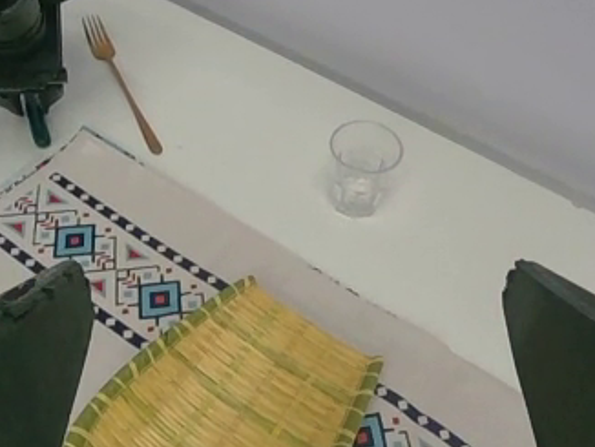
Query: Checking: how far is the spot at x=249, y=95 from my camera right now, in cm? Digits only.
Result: 74.3
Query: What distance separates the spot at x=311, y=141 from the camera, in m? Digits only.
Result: 0.709
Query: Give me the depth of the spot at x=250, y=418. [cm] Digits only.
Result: 51.6
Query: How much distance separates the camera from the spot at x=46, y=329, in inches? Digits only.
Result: 4.9
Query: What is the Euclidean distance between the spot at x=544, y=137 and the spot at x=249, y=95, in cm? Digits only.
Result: 30.2
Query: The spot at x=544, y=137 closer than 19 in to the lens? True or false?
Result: False
